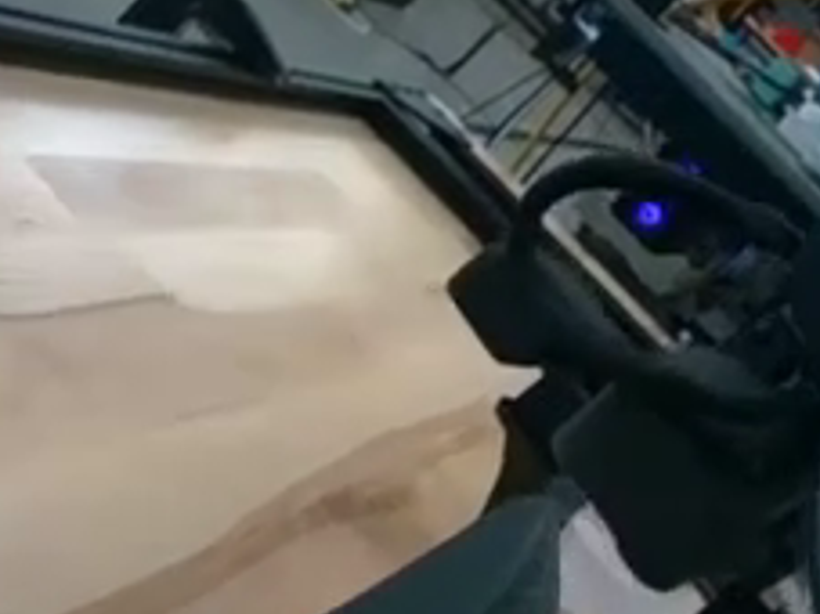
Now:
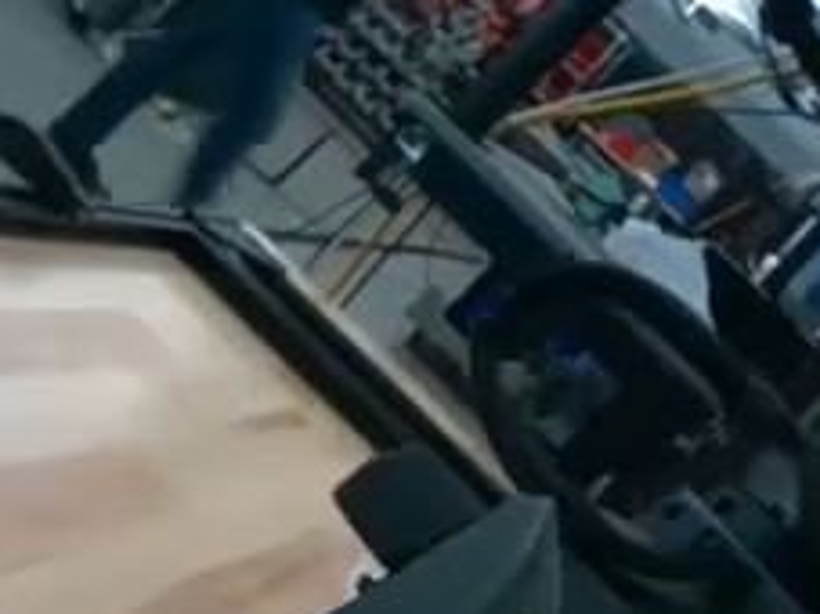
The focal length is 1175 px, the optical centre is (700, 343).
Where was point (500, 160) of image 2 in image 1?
[675, 37]
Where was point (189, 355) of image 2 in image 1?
[379, 219]
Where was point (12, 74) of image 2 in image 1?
out of view
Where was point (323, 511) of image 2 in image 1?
[508, 376]
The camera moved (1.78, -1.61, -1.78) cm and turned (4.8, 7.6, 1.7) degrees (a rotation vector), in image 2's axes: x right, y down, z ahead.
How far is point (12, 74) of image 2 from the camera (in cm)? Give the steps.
In image 1: out of view, so can't triangulate
Estimated depth ≈ 323.2 cm
